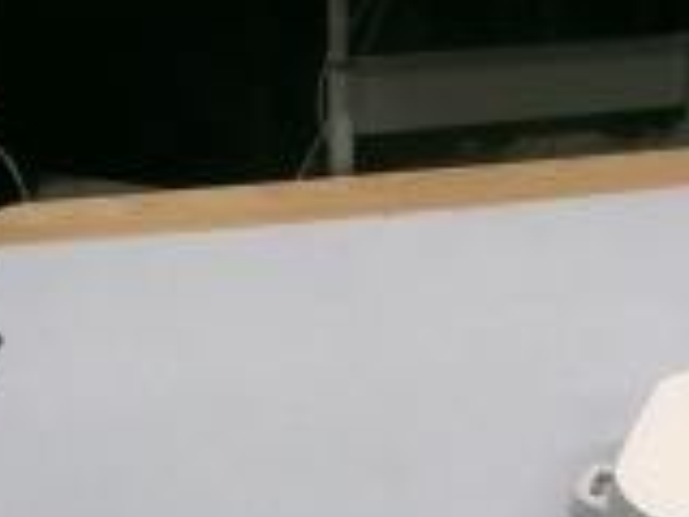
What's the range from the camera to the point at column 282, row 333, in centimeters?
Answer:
35.8 centimeters
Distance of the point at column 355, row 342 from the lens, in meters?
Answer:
0.350 meters
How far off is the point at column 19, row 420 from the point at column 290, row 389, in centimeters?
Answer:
8.9 centimeters
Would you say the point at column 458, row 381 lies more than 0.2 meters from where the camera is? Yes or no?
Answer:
yes
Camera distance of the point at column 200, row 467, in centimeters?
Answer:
28.9 centimeters
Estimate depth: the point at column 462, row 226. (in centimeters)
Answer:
44.1 centimeters
